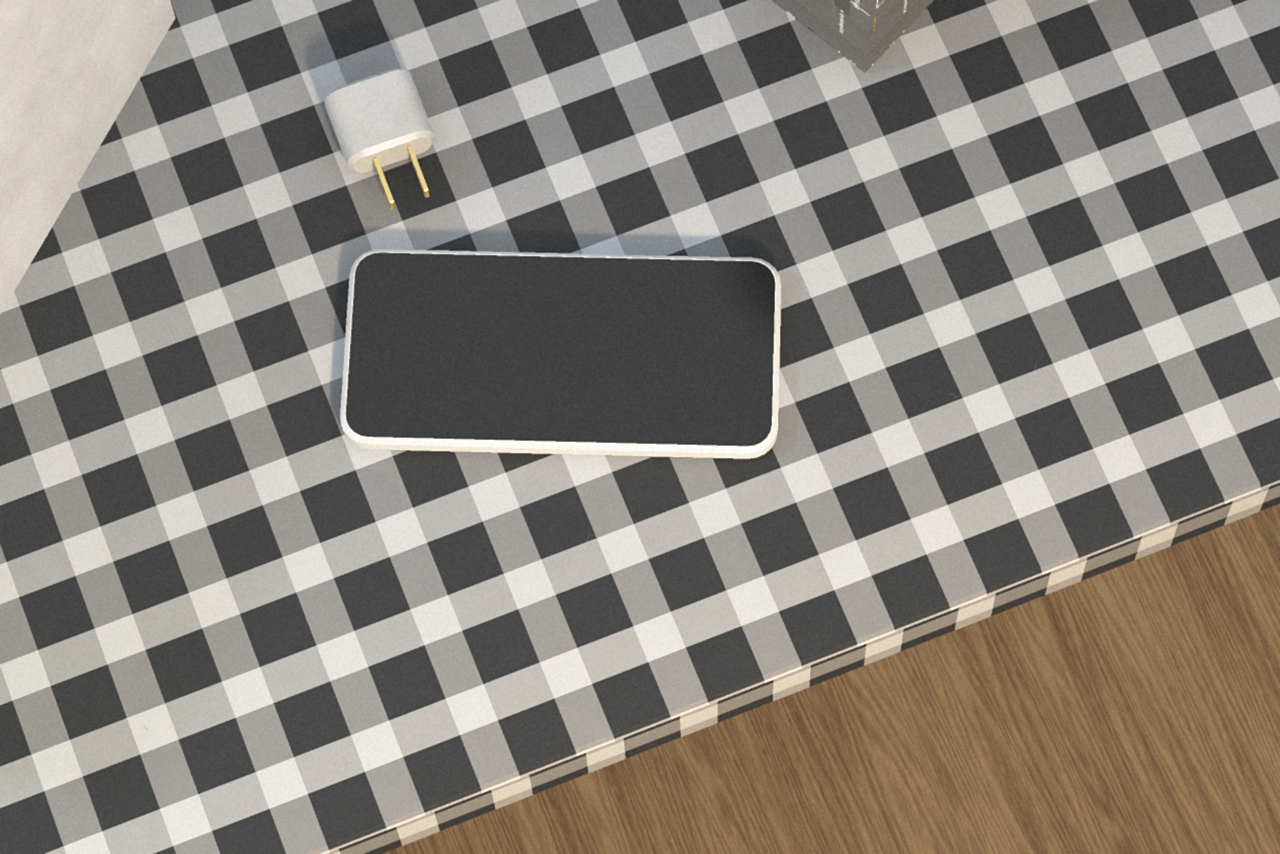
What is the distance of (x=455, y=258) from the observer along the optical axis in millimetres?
1305

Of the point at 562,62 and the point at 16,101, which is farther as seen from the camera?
the point at 562,62

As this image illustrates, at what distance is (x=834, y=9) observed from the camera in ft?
4.298

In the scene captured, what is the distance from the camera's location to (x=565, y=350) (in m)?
1.292

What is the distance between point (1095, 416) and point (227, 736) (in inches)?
12.34

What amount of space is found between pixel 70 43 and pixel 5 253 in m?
0.078

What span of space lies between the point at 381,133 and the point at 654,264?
0.348 ft

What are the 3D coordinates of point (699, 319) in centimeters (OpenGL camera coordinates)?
(2.0, 3.7, -129.5)

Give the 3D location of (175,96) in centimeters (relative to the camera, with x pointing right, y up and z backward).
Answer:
(-16.5, 11.7, -133.8)

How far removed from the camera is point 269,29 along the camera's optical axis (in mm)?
1347

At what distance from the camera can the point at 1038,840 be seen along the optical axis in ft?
6.691

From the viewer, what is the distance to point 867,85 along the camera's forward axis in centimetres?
133.3

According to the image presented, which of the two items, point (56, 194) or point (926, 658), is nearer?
point (56, 194)

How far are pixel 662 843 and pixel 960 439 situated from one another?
0.795 meters

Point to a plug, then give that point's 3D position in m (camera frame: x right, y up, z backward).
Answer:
(380,123), at (-0.090, 0.106, -1.314)

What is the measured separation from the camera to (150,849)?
4.075 ft

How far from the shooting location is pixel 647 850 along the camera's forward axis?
2042mm
